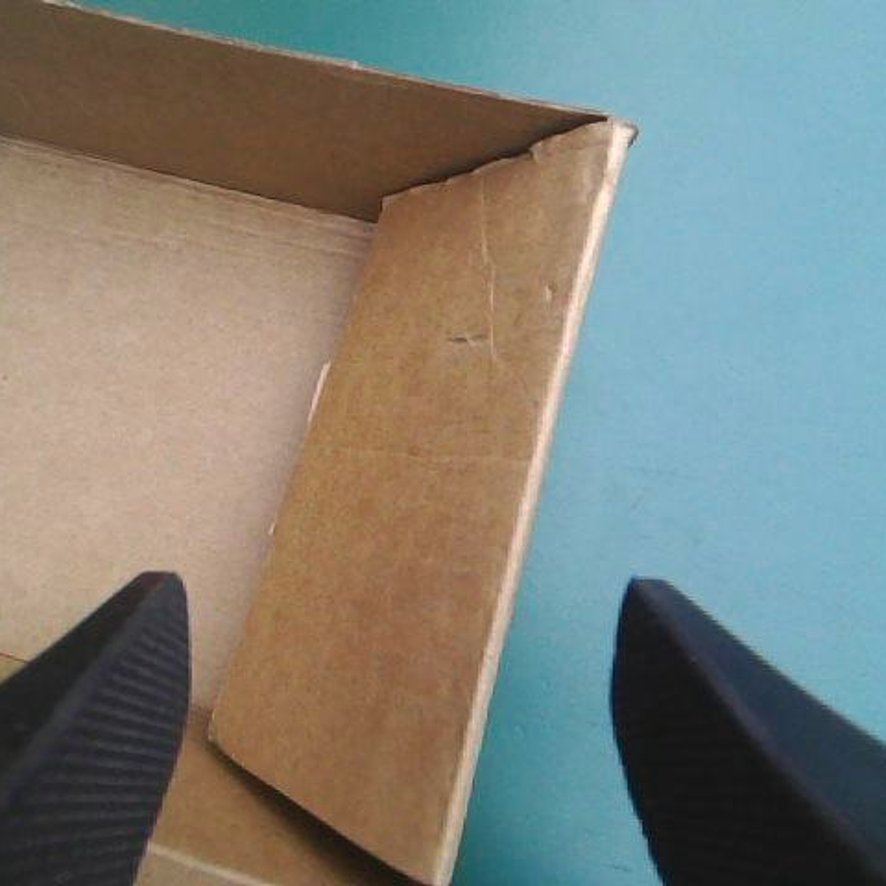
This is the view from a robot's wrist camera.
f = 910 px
The lateral correction needed for the teal-green cover located at x=761, y=370 is to the right.
To be level with the teal-green cover located at x=761, y=370, the gripper must still advance 196 millimeters.
